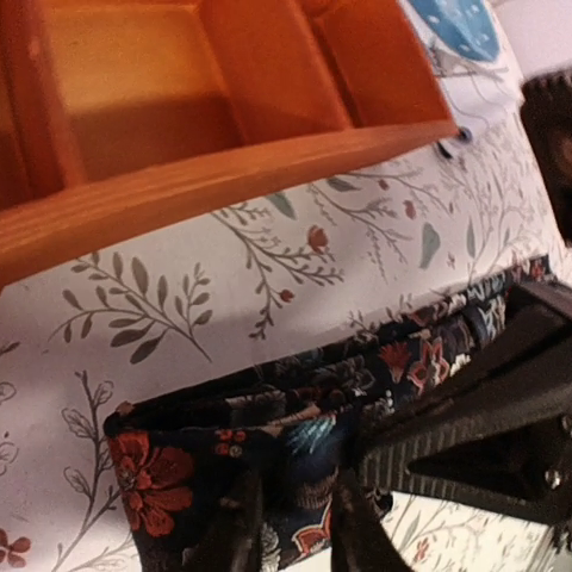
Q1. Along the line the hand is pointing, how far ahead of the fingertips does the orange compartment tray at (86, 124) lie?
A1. 5.9 centimeters

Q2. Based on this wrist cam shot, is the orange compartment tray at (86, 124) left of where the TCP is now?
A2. Yes

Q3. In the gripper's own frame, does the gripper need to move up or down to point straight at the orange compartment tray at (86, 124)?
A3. Up

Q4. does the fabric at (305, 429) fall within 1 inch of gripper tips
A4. Yes

